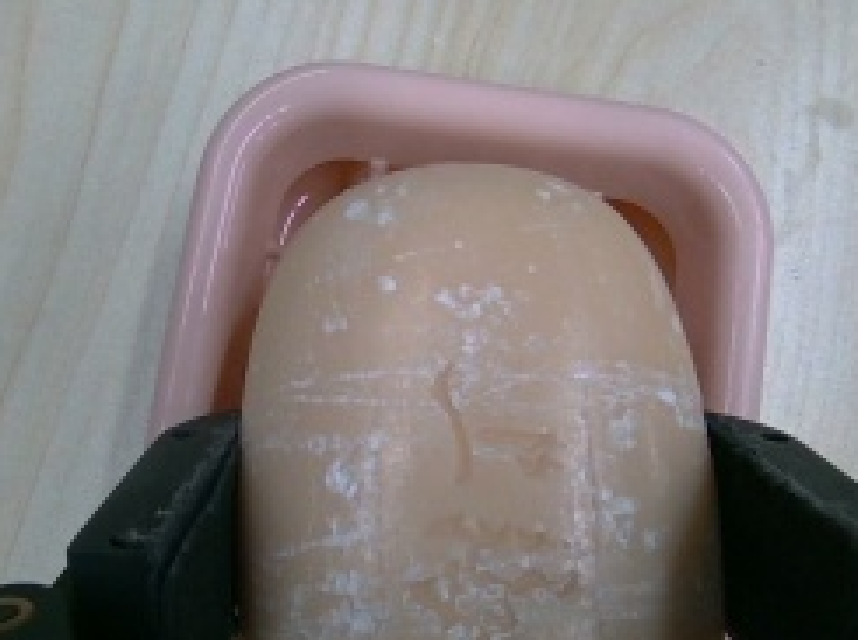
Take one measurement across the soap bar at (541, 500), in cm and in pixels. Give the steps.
Physical size ≈ 5.1 cm
Endpoints: (243, 500), (712, 500)
Apparent size = 712 - 243 = 469 px
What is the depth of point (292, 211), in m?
0.120
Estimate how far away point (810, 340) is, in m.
0.142
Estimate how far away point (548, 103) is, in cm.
11.0
